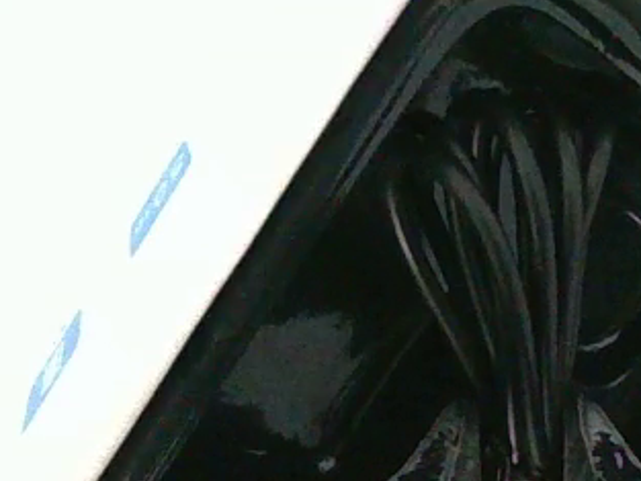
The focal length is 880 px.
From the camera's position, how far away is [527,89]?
4.93 inches

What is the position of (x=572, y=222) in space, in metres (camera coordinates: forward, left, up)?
(0.125, -0.037, 0.003)

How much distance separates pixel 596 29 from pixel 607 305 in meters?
0.074

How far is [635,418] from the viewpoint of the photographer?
16.8 cm

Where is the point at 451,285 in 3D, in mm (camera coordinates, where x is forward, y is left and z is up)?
(132, -20, -7)

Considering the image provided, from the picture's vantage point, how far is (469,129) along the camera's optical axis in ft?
0.417

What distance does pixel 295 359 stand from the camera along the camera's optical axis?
0.525 ft

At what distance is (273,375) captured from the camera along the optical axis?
160 mm

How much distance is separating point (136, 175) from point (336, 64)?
0.071m

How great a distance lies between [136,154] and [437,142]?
57 millimetres

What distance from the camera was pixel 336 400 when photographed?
16.5cm

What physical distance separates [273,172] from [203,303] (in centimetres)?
1.7

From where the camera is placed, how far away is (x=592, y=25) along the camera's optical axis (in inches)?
4.27

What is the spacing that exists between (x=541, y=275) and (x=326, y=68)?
1.91 inches

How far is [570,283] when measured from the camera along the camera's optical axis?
127 mm

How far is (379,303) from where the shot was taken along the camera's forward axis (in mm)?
161

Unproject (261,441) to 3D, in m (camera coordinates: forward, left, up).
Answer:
(0.163, 0.010, -0.036)
